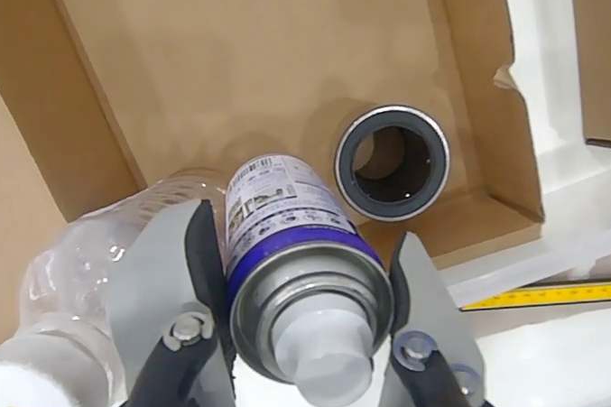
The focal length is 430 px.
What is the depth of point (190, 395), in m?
0.084
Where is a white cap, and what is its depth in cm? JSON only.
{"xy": [324, 339], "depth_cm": 9.9}
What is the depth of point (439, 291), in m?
0.115
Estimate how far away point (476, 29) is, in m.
0.204
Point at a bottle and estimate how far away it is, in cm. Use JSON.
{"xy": [31, 402], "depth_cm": 9.3}
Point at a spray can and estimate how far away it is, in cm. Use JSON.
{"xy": [311, 300], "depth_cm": 10.6}
